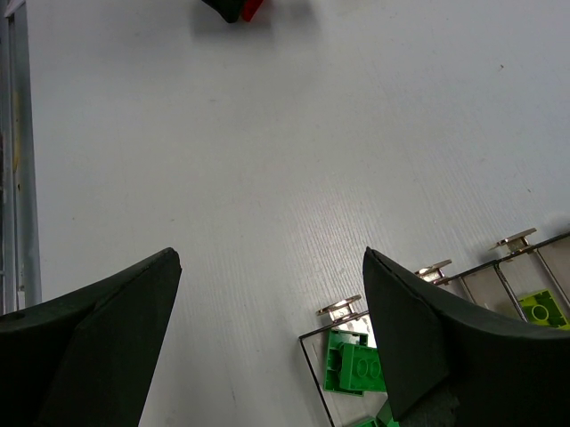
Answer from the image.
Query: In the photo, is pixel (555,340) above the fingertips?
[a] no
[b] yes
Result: a
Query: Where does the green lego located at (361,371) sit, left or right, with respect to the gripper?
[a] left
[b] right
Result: b
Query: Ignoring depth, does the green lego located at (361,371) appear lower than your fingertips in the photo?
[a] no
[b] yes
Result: b
